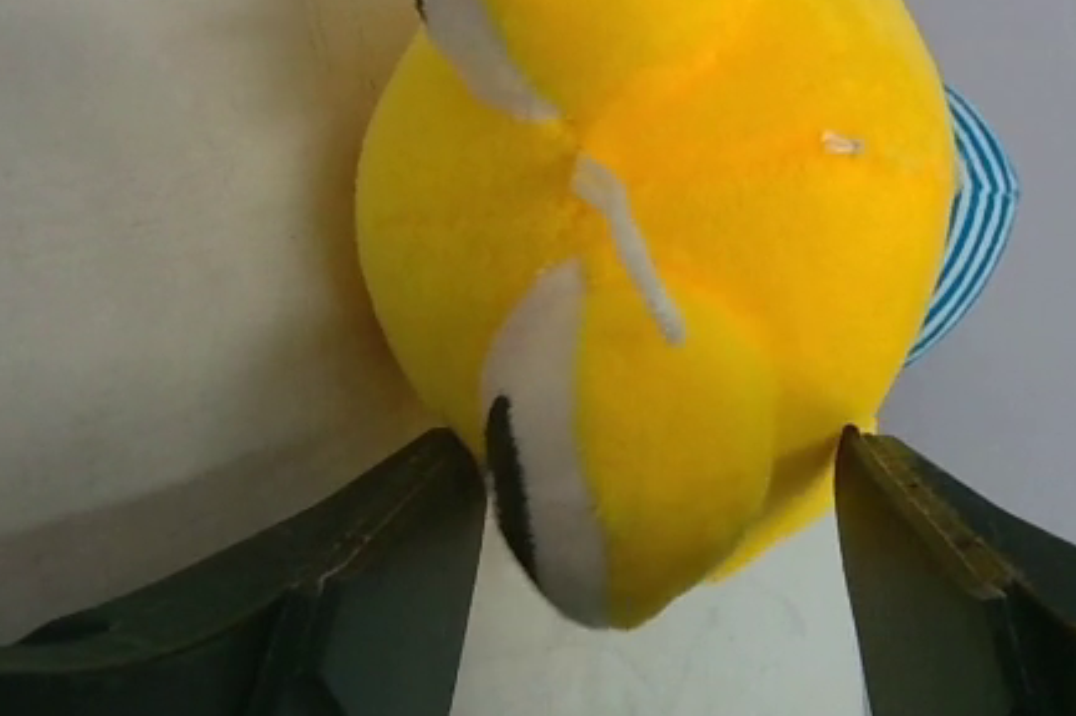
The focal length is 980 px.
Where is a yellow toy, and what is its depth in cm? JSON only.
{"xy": [657, 180], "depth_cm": 11.0}
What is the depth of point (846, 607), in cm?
43.4
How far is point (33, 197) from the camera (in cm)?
11.0
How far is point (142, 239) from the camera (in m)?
0.12
